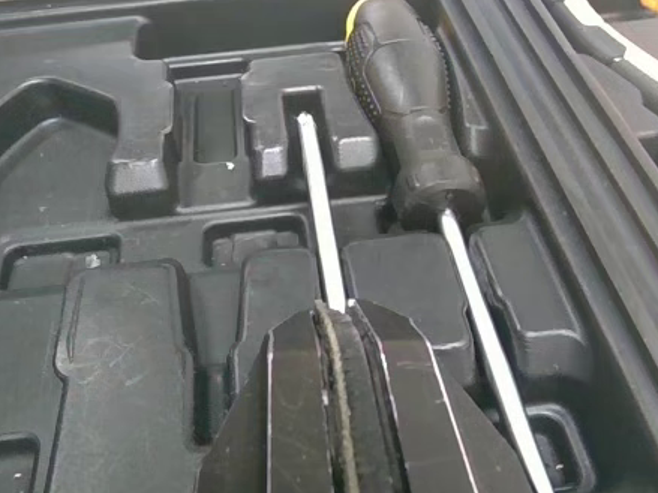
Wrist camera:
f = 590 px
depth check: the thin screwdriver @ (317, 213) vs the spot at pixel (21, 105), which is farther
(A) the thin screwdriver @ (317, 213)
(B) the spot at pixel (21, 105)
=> B
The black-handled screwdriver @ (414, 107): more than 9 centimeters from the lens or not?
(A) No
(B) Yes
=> B
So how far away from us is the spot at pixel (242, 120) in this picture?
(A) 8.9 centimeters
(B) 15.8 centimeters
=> B
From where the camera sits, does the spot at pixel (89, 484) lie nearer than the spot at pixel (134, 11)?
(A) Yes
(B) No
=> A
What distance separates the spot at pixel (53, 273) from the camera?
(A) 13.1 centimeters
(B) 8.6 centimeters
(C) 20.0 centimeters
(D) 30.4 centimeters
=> A
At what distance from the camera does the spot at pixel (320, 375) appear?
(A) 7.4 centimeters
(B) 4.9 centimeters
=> A
